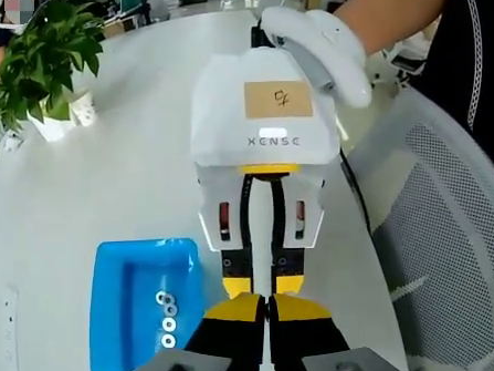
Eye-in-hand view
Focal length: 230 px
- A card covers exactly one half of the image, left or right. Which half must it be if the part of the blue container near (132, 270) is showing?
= right
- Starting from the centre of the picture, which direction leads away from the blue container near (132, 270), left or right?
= right
